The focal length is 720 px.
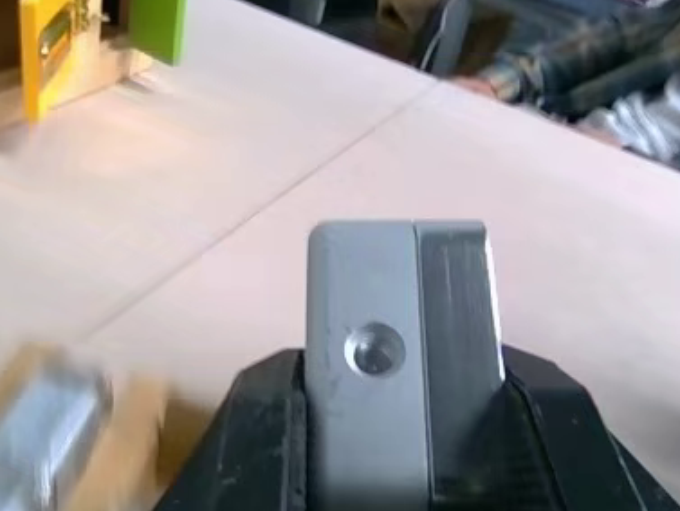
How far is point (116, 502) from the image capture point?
8.60 inches

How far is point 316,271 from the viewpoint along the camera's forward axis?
9.2 cm

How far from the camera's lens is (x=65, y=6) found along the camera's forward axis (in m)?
0.436

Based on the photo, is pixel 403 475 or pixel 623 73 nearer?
pixel 403 475

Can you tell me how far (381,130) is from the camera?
614 millimetres

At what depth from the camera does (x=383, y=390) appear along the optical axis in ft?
0.269

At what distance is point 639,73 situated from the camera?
3.461 feet

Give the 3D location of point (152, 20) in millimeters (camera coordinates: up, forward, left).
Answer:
(168, 524, 134)

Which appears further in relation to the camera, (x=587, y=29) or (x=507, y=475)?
(x=587, y=29)

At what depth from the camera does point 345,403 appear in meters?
0.081

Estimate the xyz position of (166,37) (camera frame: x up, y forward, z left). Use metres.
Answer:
(0.159, 0.531, 0.126)

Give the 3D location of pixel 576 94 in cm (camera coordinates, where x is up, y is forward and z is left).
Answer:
(23.7, 109.0, -34.9)

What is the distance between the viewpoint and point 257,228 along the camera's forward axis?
0.437 metres

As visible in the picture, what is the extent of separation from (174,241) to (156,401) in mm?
162

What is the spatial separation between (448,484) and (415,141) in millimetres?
549

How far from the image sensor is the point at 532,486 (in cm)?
6.8

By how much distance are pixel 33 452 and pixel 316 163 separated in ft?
1.144

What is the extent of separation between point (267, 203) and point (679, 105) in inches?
30.56

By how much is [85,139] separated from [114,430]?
0.277 m

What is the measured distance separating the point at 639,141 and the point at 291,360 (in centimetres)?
104.5
